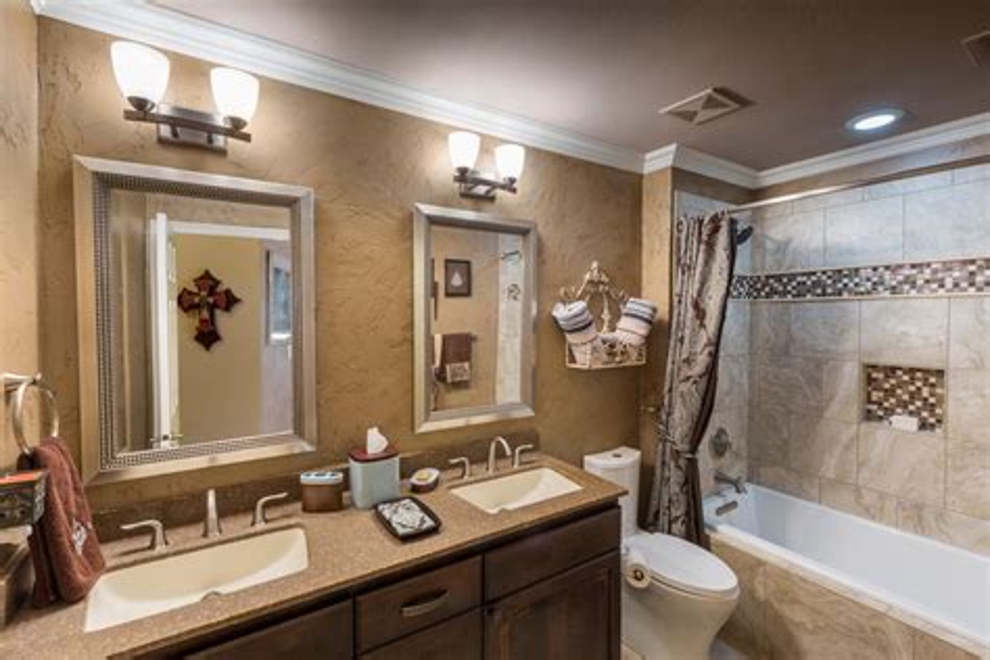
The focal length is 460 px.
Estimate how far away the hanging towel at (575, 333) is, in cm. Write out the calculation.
Edge pixels: (561, 301), (590, 364)
True size: about 31.4 cm
Apparent size = sqrt((590 - 561)^2 + (364 - 301)^2) = 69 px
Distance from the camera = focal length * true size / apparent size = 460 * 31.4 / 69 = 209.3 cm
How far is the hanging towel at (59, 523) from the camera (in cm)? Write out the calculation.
Edge pixels: (52, 437), (71, 604)
True size: about 35.9 cm
Apparent size = sqrt((71 - 52)^2 + (604 - 437)^2) = 168 px
Distance from the camera = focal length * true size / apparent size = 460 * 35.9 / 168 = 98.3 cm
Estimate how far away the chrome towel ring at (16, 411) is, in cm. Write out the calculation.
Edge pixels: (9, 372), (29, 454)
True size: about 18.1 cm
Apparent size = sqrt((29 - 9)^2 + (454 - 372)^2) = 84 px
Distance from the camera = focal length * true size / apparent size = 460 * 18.1 / 84 = 99.1 cm
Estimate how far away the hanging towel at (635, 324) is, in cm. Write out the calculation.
Edge pixels: (642, 298), (628, 345)
True size: about 23.4 cm
Apparent size = sqrt((642 - 628)^2 + (345 - 298)^2) = 49 px
Distance from the camera = focal length * true size / apparent size = 460 * 23.4 / 49 = 219.7 cm
